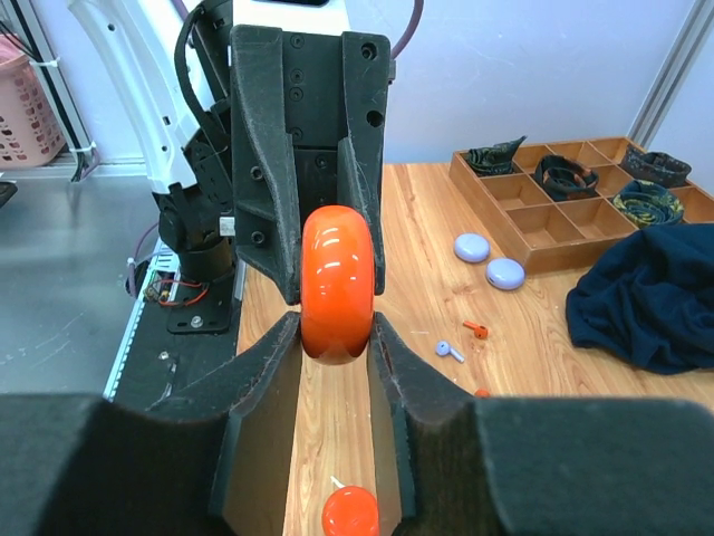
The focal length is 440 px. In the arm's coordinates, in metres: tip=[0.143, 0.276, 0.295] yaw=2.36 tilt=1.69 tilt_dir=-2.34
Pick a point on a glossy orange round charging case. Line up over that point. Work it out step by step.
Glossy orange round charging case: pixel (338, 254)
Spot straight below the gripper: (334, 322)
Offset right in the picture ≈ 0.001 m
Offset up in the picture ≈ -0.009 m (measured in the arm's xy plane; from this camera angle, the point appears above the landing spot)
Picture right, in the arm's axes = (cos(yaw), sin(yaw)) = (cos(2.36), sin(2.36)) = (-0.710, 0.704)
Picture up, in the arm's axes = (-sin(yaw), cos(yaw)) = (-0.704, -0.710)
Move = offset right × picture right + offset up × picture up = 0.001 × (-0.710, 0.704) + (-0.009) × (-0.704, -0.710) = (0.006, 0.007) m
Target = tip + move = (0.143, 0.276) + (0.006, 0.007) = (0.149, 0.283) m
Distance to move = √(0.006² + 0.007²) = 0.009 m
Lined up to begin with (within 0.02 m)? 0.009 < 0.02, so yes
